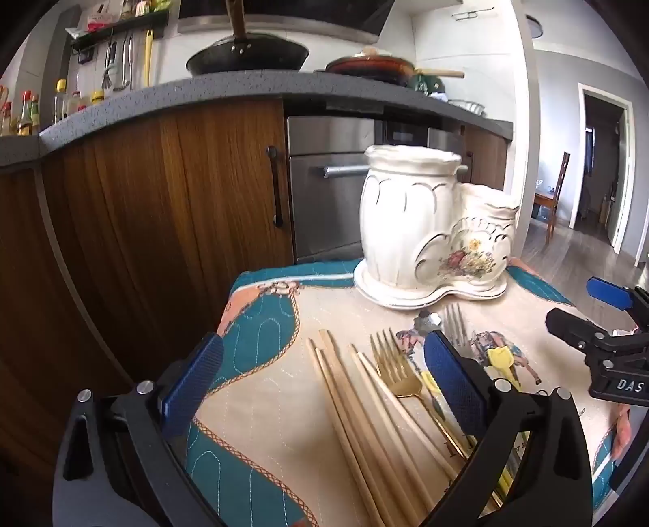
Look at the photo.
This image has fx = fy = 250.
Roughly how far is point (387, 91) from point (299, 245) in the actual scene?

380 mm

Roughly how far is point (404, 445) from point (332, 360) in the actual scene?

90 mm

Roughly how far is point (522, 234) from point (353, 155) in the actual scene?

1087 mm

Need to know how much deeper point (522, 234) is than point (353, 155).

493 mm behind.

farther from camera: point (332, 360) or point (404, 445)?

Looks like point (332, 360).

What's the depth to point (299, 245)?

Roughly 507 mm from the viewpoint.

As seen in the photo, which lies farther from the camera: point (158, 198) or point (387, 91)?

I think point (387, 91).

